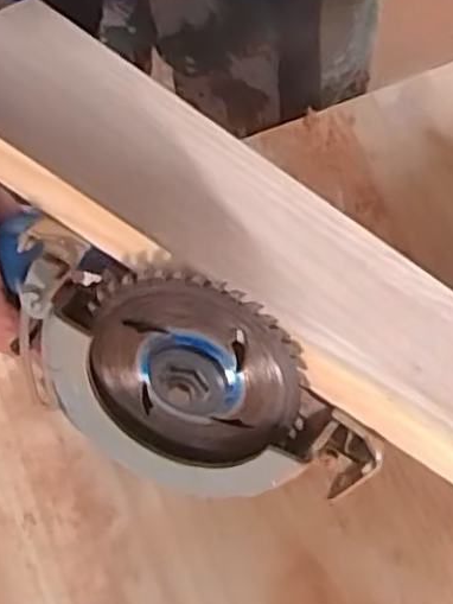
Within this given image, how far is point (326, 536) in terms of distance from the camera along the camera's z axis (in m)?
0.429

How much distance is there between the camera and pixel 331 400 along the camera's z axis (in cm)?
31.3

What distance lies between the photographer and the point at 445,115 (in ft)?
1.847

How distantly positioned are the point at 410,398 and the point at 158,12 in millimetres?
334

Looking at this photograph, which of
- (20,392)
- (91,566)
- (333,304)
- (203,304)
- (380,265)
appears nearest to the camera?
(203,304)

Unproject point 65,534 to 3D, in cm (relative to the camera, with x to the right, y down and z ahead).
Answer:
(-9.5, 13.7, 43.5)

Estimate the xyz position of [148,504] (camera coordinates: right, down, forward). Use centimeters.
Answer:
(-4.7, 12.2, 44.3)

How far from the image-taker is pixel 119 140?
34.2cm

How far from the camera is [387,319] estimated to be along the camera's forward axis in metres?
0.349

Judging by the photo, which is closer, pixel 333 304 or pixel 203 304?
pixel 203 304

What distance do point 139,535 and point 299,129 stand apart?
307 mm

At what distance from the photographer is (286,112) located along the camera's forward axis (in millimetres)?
570

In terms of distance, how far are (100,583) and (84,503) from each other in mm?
48

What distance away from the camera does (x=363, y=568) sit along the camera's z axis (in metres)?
0.421

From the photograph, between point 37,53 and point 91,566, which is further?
point 91,566

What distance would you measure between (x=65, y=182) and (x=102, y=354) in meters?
0.077

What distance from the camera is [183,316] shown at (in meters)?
0.309

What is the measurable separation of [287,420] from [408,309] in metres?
0.088

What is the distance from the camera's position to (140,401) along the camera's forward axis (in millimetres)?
347

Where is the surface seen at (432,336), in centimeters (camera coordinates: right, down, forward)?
(9.9, 1.7, 35.9)

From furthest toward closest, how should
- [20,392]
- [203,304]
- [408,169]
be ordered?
[408,169] > [20,392] > [203,304]

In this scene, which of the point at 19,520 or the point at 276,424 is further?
the point at 19,520

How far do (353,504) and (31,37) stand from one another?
0.302 metres
